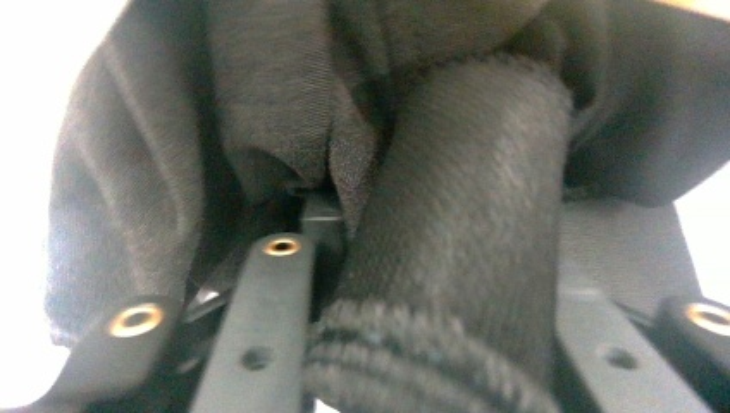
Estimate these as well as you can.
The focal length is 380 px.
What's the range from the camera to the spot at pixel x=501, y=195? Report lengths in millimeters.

70 millimeters.

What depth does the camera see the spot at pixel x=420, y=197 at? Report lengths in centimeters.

7.2 centimeters.

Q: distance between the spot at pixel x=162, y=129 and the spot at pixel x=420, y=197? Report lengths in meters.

0.071 meters.

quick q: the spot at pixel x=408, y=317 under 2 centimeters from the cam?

No.

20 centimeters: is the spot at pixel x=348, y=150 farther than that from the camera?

No.

